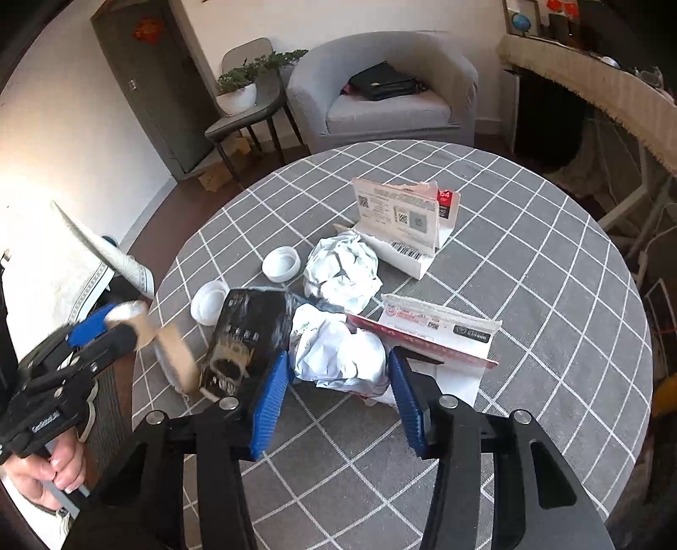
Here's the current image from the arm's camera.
Looking at this photo, what's the depth of the spot at column 180, row 378? (Unit: cm)
roughly 14.4 cm
I want to know how far the spot at column 357, row 506 is from the camera. (Unit: cm)
roughly 10.4 cm
What distance separates the spot at column 163, row 220 from the camera? (Unit: cm)
roughly 155.2 cm
Can you tell how far the spot at column 269, row 119 is from the camera? (Unit: cm)
roughly 102.5 cm
Depth-wise, the spot at column 442, row 169 or the spot at column 359, row 138: which comes first?
the spot at column 442, row 169
Distance of the spot at column 165, row 259 from the lens? (Unit: cm)
roughly 123.9 cm
